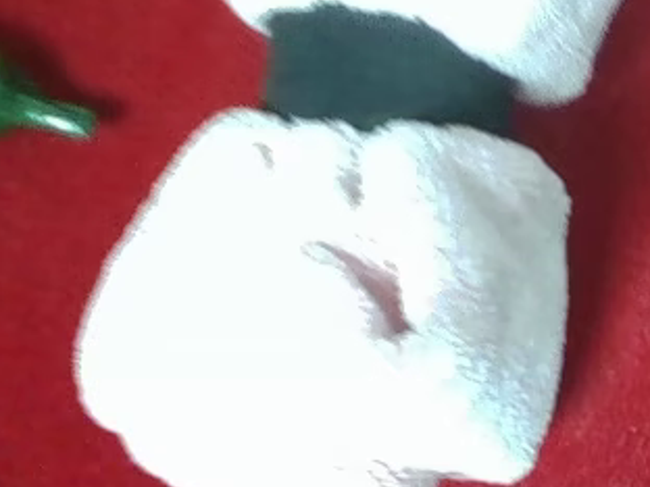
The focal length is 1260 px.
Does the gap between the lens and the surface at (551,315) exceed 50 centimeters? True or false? False.
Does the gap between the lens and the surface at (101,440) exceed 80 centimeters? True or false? False.
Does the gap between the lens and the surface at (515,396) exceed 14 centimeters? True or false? True.
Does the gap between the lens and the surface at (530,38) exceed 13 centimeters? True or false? True.
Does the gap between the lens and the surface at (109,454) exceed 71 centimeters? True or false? False.
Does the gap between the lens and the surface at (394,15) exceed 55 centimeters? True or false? False.
